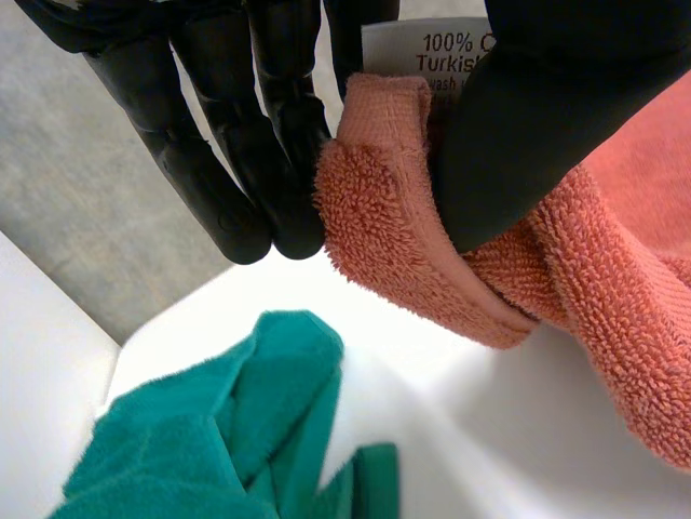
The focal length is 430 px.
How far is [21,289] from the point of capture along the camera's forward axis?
0.525 metres

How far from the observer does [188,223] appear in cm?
61.4

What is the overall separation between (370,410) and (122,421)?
22.5 cm

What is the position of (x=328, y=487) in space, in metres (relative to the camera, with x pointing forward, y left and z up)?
(0.282, 0.012, -0.150)

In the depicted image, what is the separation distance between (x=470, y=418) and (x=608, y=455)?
7.9cm

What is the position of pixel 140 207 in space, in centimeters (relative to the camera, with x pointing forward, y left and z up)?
(58.8, 28.6, 7.8)

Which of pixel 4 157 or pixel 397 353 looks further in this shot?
pixel 4 157

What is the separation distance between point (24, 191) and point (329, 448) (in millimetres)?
518

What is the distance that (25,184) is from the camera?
537 millimetres

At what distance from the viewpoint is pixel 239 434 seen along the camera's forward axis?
1.053ft

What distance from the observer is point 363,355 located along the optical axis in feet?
1.189

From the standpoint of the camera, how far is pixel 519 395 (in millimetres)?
279

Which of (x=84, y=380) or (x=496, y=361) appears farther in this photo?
(x=84, y=380)

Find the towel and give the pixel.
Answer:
(410, 217)

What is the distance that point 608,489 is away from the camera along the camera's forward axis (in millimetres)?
221

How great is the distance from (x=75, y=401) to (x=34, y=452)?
0.300 feet

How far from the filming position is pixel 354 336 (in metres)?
0.382

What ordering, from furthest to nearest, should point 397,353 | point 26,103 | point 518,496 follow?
point 26,103, point 397,353, point 518,496
